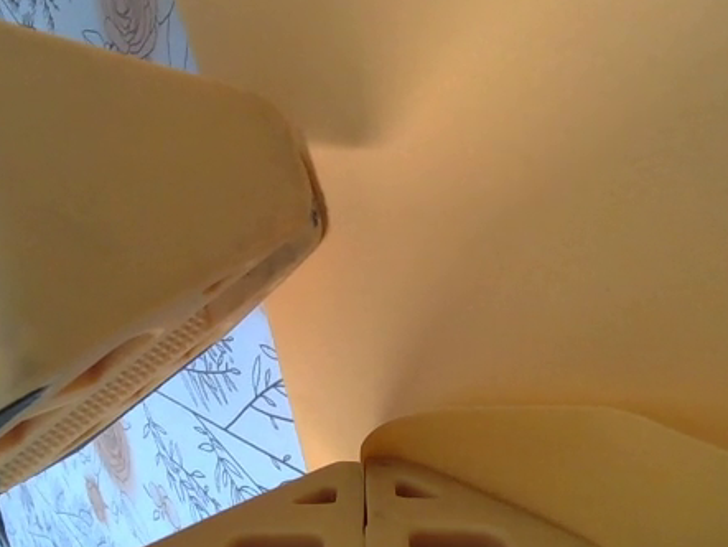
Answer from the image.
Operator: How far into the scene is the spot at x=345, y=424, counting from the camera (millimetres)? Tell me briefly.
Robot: The depth at the spot at x=345, y=424 is 102 mm.
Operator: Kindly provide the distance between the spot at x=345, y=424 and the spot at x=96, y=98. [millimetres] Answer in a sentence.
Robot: distance from the spot at x=345, y=424 to the spot at x=96, y=98 is roughly 63 mm
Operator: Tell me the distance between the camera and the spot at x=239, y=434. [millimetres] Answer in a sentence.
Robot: The z-distance from the camera to the spot at x=239, y=434 is 134 mm.
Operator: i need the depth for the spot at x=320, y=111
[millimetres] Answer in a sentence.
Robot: Along the camera's viewing axis, the spot at x=320, y=111 is 87 mm out.
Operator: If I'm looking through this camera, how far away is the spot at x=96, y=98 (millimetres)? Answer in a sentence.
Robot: From the lens, the spot at x=96, y=98 is about 59 mm away.
